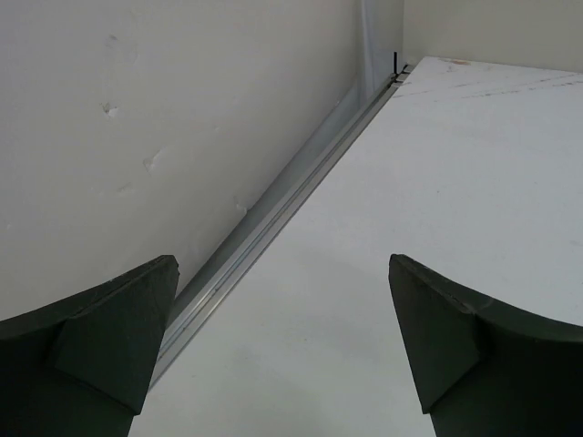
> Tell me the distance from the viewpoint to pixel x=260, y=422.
25.7 cm.
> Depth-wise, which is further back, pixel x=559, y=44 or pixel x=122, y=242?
Pixel x=559, y=44.
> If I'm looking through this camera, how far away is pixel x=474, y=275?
30.4 cm.
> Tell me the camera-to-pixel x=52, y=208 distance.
26.1 cm.
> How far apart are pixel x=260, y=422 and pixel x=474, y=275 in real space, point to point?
21.1 cm.
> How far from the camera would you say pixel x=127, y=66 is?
27.0 cm.
